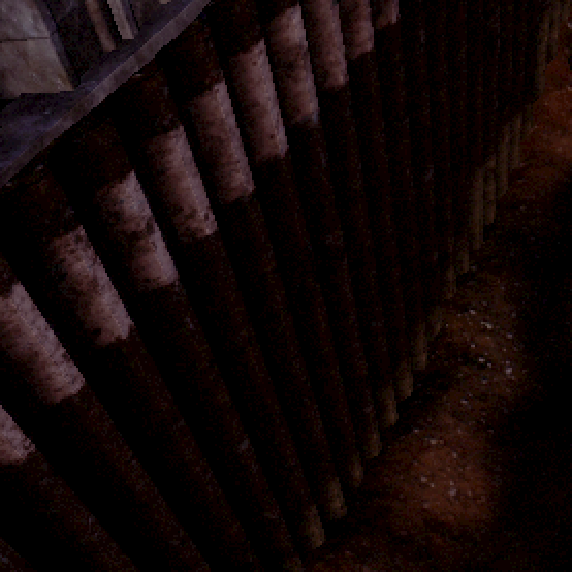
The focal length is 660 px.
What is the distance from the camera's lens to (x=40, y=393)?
3.77 metres

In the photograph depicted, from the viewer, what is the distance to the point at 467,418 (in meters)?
9.17

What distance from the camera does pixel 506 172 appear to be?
10.7 metres

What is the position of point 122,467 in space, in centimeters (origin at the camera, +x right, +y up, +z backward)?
(-115, -128, -444)

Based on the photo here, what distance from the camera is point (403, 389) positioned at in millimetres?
9353

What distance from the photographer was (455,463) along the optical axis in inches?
349

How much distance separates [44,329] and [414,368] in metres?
6.94

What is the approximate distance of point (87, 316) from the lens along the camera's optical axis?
3955 millimetres

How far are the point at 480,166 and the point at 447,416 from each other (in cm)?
335

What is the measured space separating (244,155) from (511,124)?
269 inches

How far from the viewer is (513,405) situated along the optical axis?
30.9ft

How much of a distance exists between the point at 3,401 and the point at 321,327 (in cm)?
371

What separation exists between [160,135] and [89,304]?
3.74ft

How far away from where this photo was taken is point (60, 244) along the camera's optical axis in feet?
11.8

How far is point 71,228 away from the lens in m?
3.57

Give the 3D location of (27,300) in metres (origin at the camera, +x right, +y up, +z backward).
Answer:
(-1.40, -0.08, -3.40)

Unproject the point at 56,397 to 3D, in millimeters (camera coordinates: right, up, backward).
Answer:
(-1409, -688, -3835)
